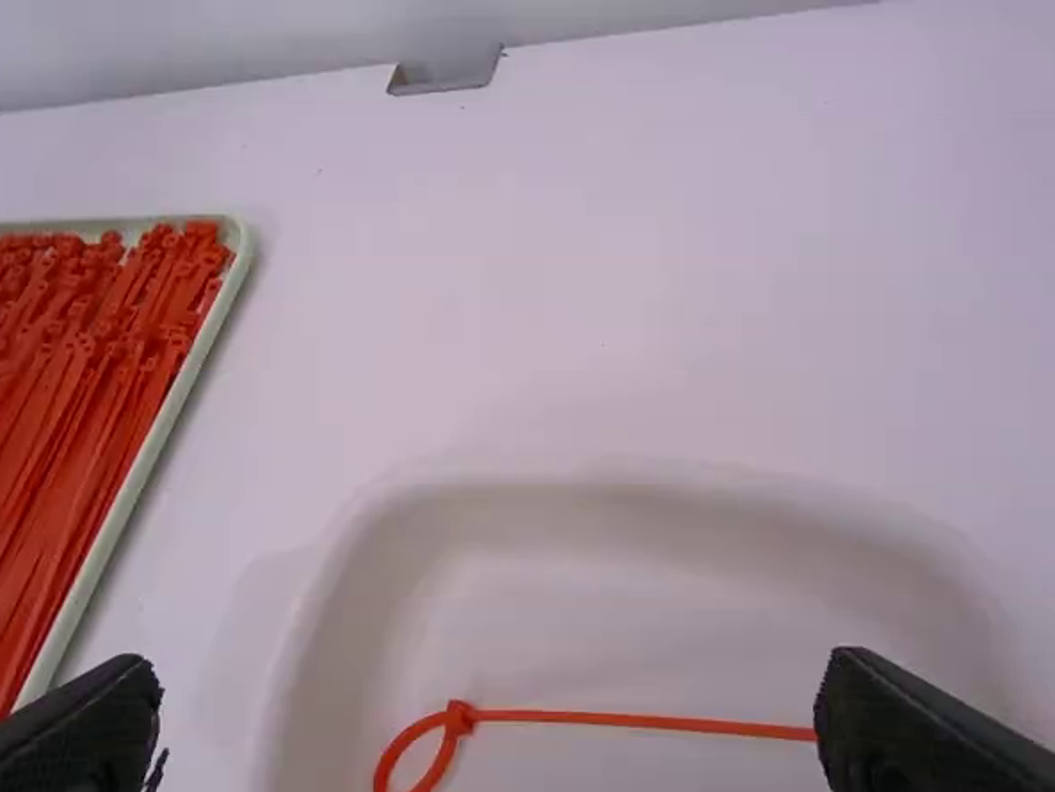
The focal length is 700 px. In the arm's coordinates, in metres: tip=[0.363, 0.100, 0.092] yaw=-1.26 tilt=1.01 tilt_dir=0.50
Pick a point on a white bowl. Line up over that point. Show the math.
White bowl: at (328, 588)
Going straight down, the gripper lands at: (624, 768)
Error right in the image ≈ -0.079 m
Error up in the image ≈ 0.051 m
Image right, in the arm's axes = (cos(yaw), sin(yaw)) = (cos(-1.26), sin(-1.26)) = (0.306, -0.952)
Image up, in the arm's axes = (-sin(yaw), cos(yaw)) = (0.952, 0.306)
Move = error right · image right + error up · image up = -0.079 · (0.306, -0.952) + 0.051 · (0.952, 0.306) = (0.024, 0.091) m
Target = tip + move = (0.363, 0.100) + (0.024, 0.091) = (0.387, 0.191) m
Distance to move = √(0.024² + 0.091²) = 0.094 m
Lined up before the move (within 0.02 m)? 0.094 ≥ 0.02, so no
